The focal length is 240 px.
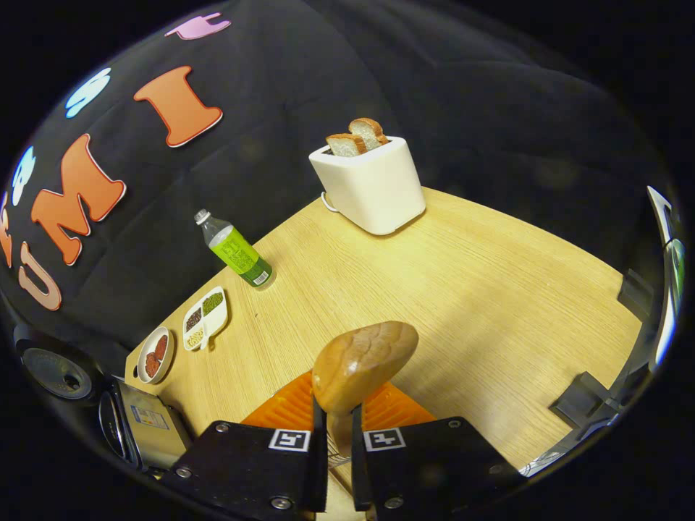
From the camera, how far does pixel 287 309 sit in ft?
1.218

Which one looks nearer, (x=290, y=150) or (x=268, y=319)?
(x=268, y=319)

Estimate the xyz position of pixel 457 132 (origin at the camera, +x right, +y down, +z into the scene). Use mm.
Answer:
(335, -438, 536)

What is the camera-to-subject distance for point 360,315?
304 millimetres

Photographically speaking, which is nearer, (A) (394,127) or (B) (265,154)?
(B) (265,154)

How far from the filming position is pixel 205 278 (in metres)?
0.615

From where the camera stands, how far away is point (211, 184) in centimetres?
49.3

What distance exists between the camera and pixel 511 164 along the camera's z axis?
49.1 cm

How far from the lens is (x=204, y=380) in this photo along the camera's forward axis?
1.045ft

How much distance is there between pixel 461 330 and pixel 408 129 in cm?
72.0

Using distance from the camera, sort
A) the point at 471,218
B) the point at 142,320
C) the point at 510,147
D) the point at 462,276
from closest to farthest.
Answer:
the point at 462,276, the point at 471,218, the point at 510,147, the point at 142,320

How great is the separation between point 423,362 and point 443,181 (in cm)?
71.8

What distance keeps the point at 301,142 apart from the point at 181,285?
60.3 centimetres

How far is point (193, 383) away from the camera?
32.1 centimetres

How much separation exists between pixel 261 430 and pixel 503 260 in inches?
12.89

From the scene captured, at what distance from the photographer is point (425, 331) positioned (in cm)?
24.8

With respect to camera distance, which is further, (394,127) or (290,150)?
(394,127)

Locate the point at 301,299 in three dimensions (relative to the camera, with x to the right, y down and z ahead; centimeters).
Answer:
(-7.6, 7.3, 37.5)

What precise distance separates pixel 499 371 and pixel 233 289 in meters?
0.532

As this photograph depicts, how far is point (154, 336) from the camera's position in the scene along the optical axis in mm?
466

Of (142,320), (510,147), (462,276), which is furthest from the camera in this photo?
(142,320)

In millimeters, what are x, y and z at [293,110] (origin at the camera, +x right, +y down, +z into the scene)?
(-139, -466, 491)

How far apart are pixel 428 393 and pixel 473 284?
6.29 inches
